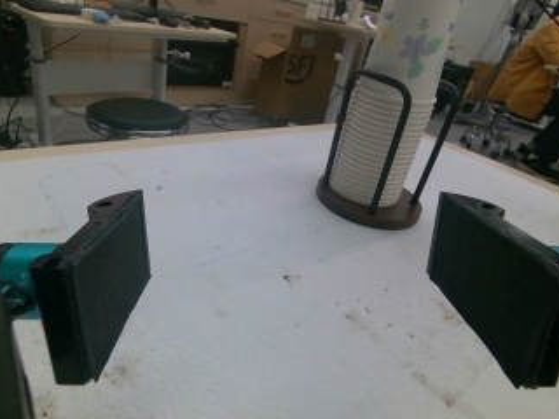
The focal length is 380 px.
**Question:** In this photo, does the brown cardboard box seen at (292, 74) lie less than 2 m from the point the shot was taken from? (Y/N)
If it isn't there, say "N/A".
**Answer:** N

